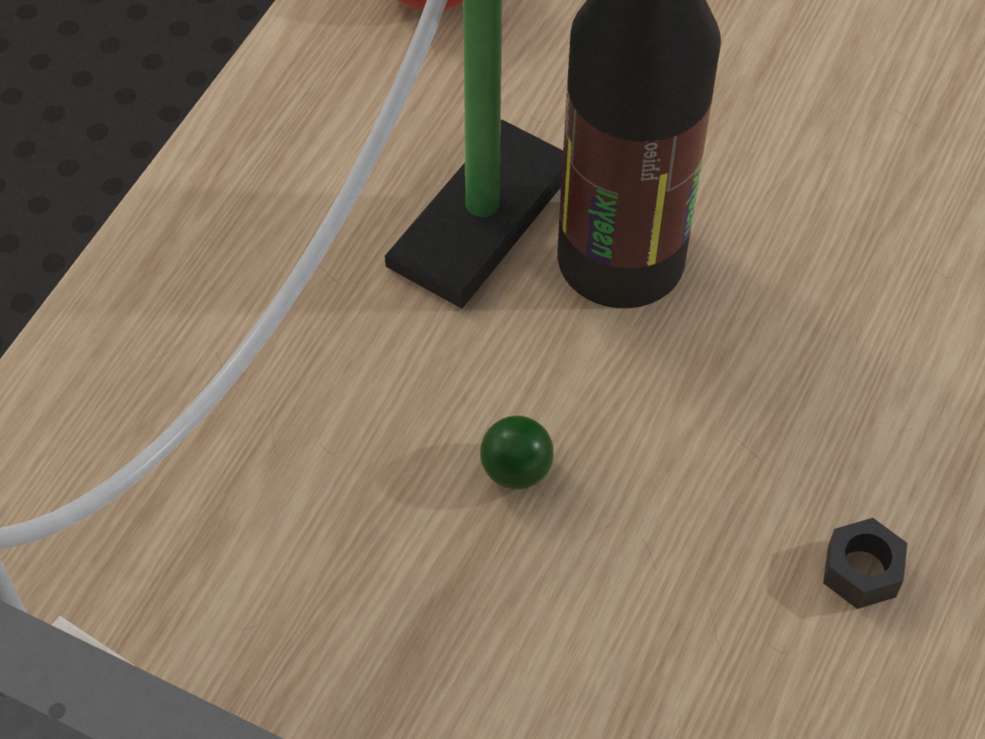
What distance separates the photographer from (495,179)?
1.037 metres

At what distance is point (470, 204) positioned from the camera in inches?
41.54

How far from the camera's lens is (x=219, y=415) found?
3.296ft

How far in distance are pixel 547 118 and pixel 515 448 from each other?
0.862 feet

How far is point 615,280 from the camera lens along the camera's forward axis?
1022 millimetres

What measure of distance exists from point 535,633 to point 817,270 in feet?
0.941

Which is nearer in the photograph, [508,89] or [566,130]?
[566,130]

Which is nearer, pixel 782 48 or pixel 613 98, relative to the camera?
pixel 613 98

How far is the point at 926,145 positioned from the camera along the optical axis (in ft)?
3.647

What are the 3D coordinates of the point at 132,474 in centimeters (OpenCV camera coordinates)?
(-16.6, 4.8, 83.3)

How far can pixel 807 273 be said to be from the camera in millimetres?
1059

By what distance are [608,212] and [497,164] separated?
88 millimetres

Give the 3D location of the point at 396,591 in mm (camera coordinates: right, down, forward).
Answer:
(-51, 117, 947)

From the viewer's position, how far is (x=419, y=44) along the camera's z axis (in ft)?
2.888

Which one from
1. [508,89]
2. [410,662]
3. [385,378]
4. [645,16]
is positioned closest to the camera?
[645,16]

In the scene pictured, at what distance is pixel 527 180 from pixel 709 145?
121 mm

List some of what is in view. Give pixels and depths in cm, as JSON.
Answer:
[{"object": "ball", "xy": [516, 452], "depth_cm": 95.0}]

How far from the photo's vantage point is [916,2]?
1176mm
